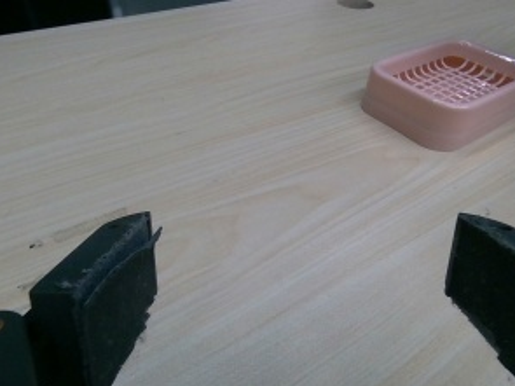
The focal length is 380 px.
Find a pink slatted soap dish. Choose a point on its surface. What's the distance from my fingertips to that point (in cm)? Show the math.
Where the fingertips would meet: pixel (301, 235), depth: about 11.4 cm
Pink slatted soap dish: pixel (447, 89), depth: about 29.9 cm
Forward = object depth - fingertip depth = 29.9 - 11.4 = 18.5 cm
Right of the fingertips: about 13.2 cm
Down from the fingertips: about -10.3 cm
Total distance = sqrt(forward^2 + right^2 + down^2) = sqrt(18.5^2 + 13.2^2 + (-10.3)^2) = 25.0 cm
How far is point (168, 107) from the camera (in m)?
0.293
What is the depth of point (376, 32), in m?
0.421
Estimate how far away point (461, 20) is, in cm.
46.4
